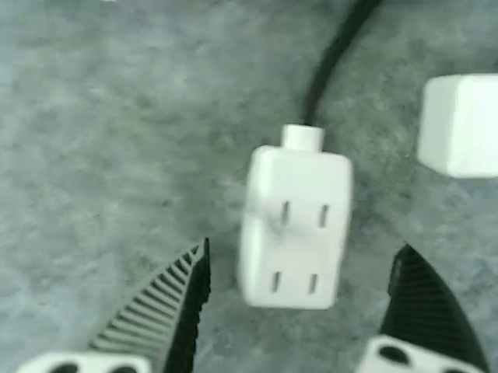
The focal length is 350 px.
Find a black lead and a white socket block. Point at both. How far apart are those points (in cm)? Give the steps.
Black lead: at (334, 61), depth ≈ 11.5 cm
White socket block: at (293, 225), depth ≈ 11.0 cm
Offset across the image ≈ 5.5 cm
Depth offset = 11.5 - 11.0 = 0.5 cm
Straight-line distance = sqrt(offset across the image^2 + depth offset^2) = sqrt(5.5^2 + 0.5^2) = 5.5 cm
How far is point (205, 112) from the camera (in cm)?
11.6
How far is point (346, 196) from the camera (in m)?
0.111
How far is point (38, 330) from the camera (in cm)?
13.1
